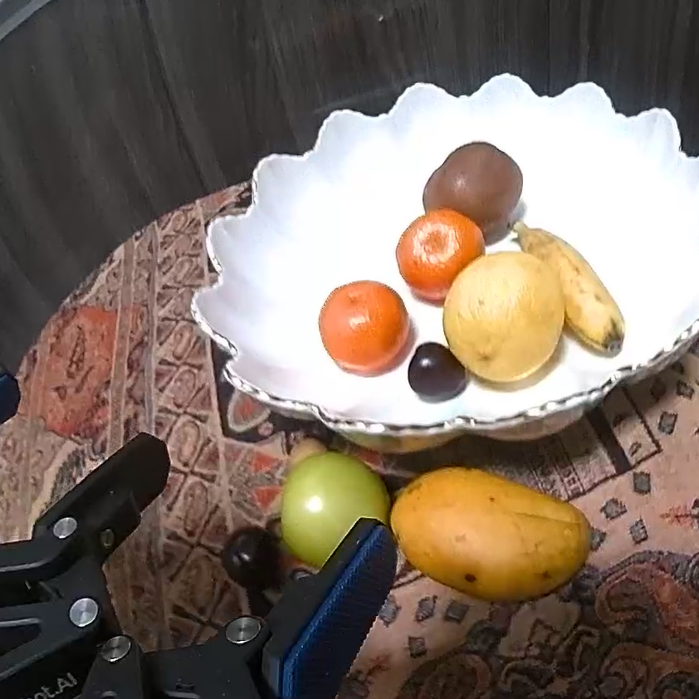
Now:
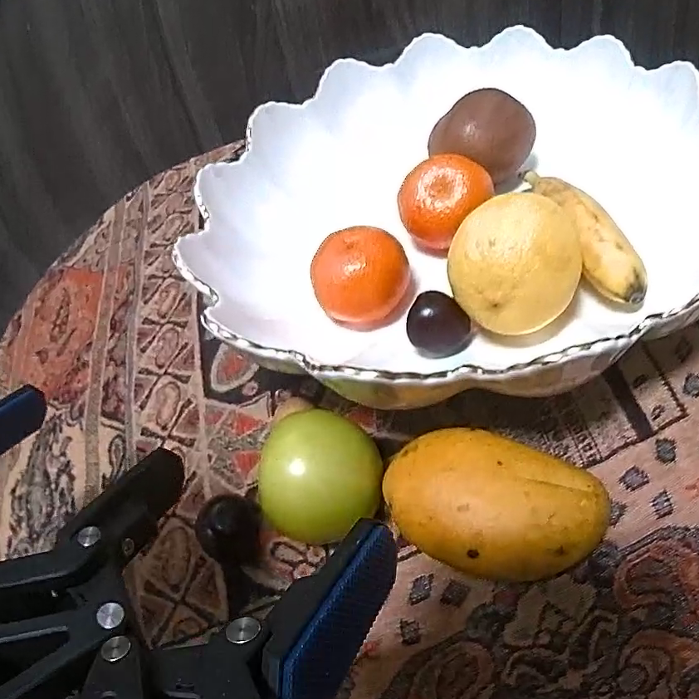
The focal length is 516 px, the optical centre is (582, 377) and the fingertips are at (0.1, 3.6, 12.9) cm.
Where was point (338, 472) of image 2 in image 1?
[350, 508]
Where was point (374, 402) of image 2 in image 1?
[381, 447]
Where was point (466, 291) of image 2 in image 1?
[460, 345]
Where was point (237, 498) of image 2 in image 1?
[258, 529]
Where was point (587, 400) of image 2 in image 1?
[571, 439]
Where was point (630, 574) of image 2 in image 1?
[610, 594]
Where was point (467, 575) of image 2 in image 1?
[467, 596]
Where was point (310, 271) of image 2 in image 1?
[318, 323]
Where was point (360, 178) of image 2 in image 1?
[361, 227]
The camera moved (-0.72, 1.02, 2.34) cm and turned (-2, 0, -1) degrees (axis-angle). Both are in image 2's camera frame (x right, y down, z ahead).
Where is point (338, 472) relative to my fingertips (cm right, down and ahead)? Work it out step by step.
Same point in image 1: (350, 508)
Lens distortion: too large to triangulate
Depth ≈ 15.1 cm
Right of the camera ≈ -7.9 cm
Down from the camera ≈ 3.1 cm
Offset = (right, down, depth) - fingertips = (-7.9, 3.1, 15.1) - (0.1, 3.6, 12.9) = (-8.0, -0.5, 2.2) cm
Would the fingertips close on that exact spot? no
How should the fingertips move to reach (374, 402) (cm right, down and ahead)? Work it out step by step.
Same point in image 1: (381, 447)
Lens distortion: too large to triangulate
Depth ≈ 15.7 cm
Right of the camera ≈ -6.7 cm
Down from the camera ≈ 0.8 cm
Offset = (right, down, depth) - fingertips = (-6.7, 0.8, 15.7) - (0.1, 3.6, 12.9) = (-6.8, -2.8, 2.8) cm
Would the fingertips close on that exact spot? no
